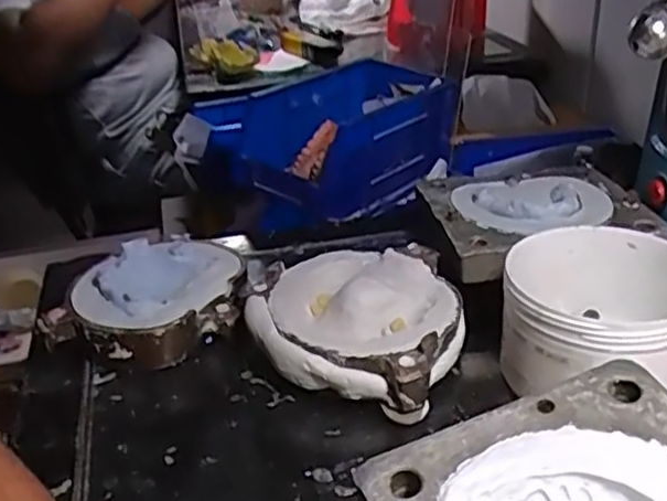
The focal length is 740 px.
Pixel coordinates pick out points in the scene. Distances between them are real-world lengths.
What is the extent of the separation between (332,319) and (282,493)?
9.7 centimetres

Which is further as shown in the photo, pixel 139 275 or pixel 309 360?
pixel 139 275

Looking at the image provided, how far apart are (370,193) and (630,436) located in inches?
14.15

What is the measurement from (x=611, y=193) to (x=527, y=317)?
164mm

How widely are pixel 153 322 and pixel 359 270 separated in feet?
0.364

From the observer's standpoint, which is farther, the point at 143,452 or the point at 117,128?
the point at 117,128

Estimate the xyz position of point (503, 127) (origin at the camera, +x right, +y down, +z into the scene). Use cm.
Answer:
(22.3, -16.1, 96.7)

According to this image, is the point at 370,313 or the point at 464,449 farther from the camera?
the point at 370,313

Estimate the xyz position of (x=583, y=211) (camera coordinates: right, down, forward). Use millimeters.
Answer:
(150, -23, 440)

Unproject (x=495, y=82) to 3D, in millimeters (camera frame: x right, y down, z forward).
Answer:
(210, -218, 954)

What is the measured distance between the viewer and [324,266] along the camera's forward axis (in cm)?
41.1

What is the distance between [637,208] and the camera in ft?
1.434

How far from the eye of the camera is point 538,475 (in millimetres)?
238

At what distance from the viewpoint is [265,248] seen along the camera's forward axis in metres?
0.515

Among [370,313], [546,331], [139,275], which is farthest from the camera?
[139,275]

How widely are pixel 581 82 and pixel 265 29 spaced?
0.466m

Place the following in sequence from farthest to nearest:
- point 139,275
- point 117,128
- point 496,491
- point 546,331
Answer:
1. point 117,128
2. point 139,275
3. point 546,331
4. point 496,491

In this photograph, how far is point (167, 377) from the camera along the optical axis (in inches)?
15.30

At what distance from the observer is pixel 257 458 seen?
33.3 centimetres

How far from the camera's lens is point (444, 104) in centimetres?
60.6

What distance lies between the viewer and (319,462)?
326 millimetres

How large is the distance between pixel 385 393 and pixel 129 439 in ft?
0.399

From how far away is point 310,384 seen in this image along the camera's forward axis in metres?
0.355
